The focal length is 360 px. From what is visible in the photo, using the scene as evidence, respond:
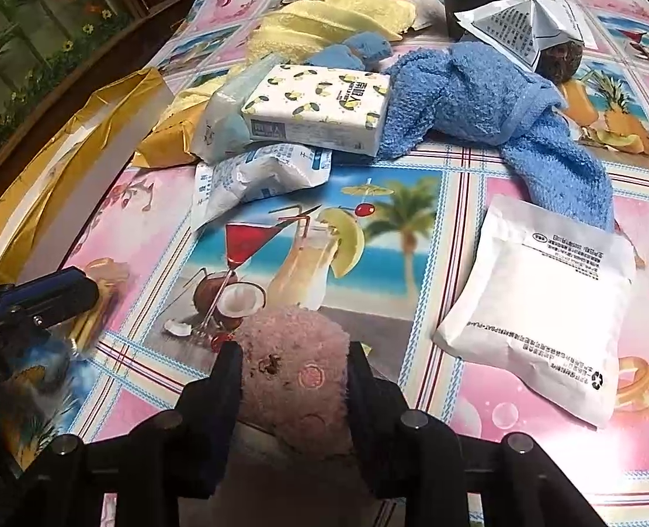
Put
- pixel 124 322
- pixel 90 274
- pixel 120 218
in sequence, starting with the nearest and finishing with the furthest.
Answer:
pixel 124 322 < pixel 90 274 < pixel 120 218

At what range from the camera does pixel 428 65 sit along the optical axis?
15.5 centimetres

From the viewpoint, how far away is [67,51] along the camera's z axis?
2.753ft

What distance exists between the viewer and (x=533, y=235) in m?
0.13

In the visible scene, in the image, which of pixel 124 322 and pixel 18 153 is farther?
pixel 18 153

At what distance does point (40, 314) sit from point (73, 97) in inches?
45.31

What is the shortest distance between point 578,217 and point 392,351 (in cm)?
10.0

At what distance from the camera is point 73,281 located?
149mm

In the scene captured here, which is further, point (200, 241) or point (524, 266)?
point (200, 241)

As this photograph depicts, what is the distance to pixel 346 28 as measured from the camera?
0.22m

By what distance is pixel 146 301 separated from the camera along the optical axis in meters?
0.18

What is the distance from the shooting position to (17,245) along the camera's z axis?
177 millimetres

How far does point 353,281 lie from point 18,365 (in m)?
0.23

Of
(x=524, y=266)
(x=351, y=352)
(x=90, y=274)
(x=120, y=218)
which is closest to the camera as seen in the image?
(x=351, y=352)

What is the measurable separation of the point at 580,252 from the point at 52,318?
0.766 feet

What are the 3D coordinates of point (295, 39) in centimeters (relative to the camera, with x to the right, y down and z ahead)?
(-1.8, -16.2, 22.4)

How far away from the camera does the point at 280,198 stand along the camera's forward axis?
19.0cm

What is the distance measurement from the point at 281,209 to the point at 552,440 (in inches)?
6.39

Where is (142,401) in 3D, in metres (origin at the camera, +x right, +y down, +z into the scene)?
(-0.083, 0.065, 0.143)

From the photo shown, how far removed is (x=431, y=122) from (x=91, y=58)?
1.30m

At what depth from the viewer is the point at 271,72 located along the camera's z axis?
18.7 cm

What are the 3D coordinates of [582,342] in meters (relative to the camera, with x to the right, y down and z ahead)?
(0.090, 0.027, 0.100)

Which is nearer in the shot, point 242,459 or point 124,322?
point 242,459
